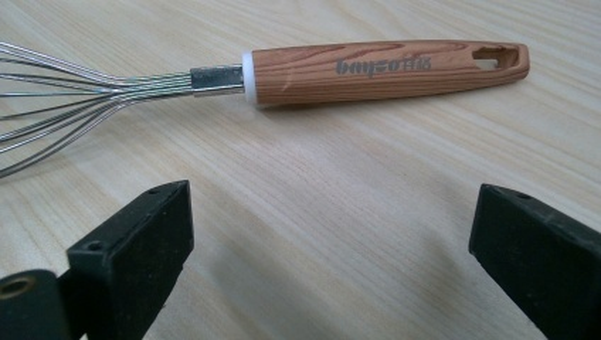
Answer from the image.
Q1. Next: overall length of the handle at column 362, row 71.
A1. 121 mm

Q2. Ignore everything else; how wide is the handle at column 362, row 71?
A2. 21 mm

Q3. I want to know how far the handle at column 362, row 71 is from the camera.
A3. 120 mm

